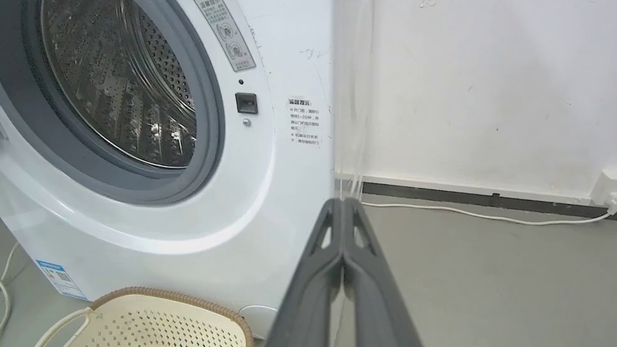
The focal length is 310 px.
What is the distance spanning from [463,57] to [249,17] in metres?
0.62

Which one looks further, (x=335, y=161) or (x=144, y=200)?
(x=144, y=200)

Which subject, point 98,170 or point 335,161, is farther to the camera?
point 98,170

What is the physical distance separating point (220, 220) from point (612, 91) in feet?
2.96

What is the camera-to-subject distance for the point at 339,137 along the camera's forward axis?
1.115ft

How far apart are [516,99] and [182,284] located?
83.8 cm

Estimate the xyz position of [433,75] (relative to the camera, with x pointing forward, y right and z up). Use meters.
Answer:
(0.749, 0.309, 0.243)

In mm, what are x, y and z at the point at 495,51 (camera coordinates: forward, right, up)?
(686, 431, 283)

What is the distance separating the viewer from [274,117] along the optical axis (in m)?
0.32

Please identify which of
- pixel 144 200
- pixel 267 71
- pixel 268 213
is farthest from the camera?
pixel 144 200

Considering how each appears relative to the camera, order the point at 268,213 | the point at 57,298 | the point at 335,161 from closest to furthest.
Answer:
the point at 335,161 < the point at 268,213 < the point at 57,298

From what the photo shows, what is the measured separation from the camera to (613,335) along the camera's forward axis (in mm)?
542

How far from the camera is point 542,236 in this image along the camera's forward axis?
30.73 inches

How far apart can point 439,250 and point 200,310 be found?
1.894 ft

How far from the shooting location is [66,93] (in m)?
0.52

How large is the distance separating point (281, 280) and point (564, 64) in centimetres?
77.4

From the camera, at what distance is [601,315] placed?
579 millimetres

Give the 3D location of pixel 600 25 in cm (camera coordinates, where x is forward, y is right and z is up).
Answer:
(60.5, 62.4, 32.0)

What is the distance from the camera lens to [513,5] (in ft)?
2.08

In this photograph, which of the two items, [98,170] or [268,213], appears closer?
[268,213]

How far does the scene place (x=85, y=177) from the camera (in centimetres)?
48.1

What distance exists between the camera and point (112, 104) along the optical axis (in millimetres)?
600

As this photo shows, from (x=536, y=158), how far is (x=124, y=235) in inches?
37.85
